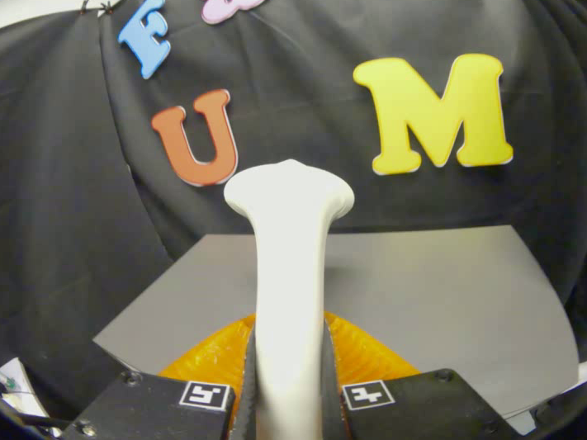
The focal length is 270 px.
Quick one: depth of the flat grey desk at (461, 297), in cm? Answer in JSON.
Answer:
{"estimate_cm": 22.9}
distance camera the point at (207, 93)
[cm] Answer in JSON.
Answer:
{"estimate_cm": 58.8}
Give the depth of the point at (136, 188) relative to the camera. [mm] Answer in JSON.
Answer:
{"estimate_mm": 768}
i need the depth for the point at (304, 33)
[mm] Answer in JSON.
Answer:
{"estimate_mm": 461}
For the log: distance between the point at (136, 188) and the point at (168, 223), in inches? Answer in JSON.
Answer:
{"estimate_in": 6.8}
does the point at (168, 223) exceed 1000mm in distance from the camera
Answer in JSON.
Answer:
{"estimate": false}
